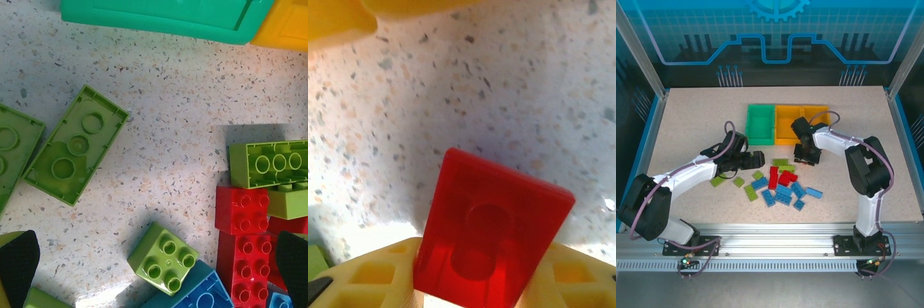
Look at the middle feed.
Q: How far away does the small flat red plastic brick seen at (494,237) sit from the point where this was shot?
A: 0.061 m
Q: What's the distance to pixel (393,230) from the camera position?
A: 0.102 m
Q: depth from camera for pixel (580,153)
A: 0.082 m
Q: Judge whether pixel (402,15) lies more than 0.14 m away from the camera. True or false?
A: False
